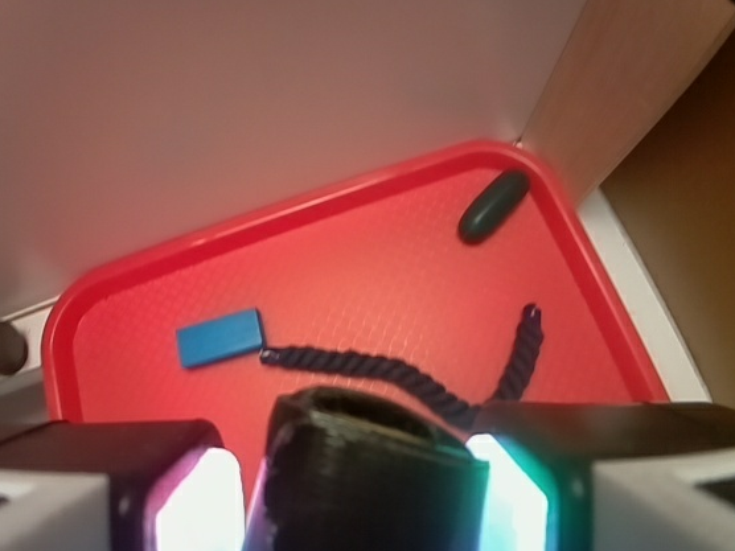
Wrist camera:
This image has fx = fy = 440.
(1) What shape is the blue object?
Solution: A rectangular block.
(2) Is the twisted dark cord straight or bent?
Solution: The twisted dark cord is bent.
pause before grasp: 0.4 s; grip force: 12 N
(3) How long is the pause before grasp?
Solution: The pause before grasp is 0.4 s.
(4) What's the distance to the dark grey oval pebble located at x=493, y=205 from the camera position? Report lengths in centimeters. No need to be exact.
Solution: 33 cm.
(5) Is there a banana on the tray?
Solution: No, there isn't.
